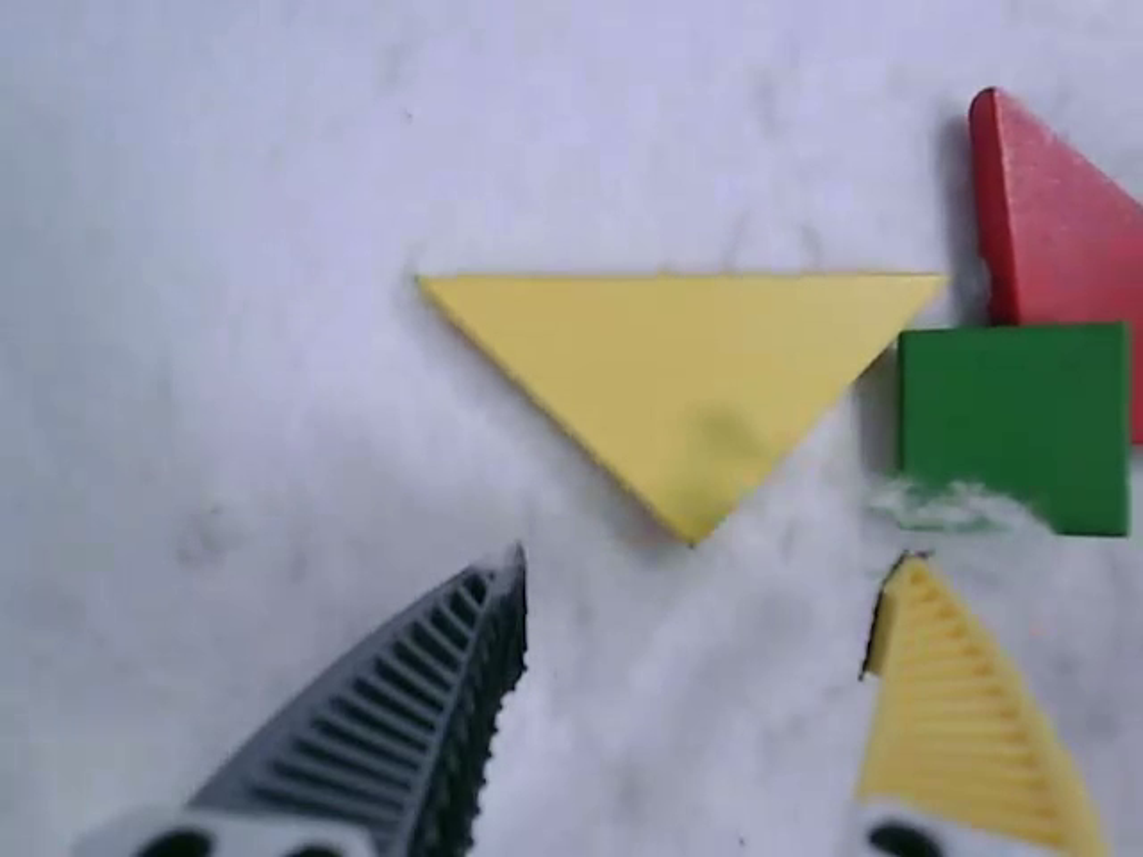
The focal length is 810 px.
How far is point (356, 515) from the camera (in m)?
0.134
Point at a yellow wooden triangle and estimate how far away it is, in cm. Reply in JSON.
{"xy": [688, 384], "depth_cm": 12.8}
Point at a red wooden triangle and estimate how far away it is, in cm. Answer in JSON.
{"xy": [1056, 232], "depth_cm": 13.4}
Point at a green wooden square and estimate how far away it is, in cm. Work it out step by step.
Pixel: (1015, 431)
Opposite edges: (1013, 327), (1013, 497)
Size in pixels = 497 − 327 = 170 px
Real size ≈ 2.6 cm
Depth = focal length × real size ÷ size in pixels = 810 × 2.6 ÷ 170 = 12.4 cm
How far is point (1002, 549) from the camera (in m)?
0.140
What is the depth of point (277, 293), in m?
0.135
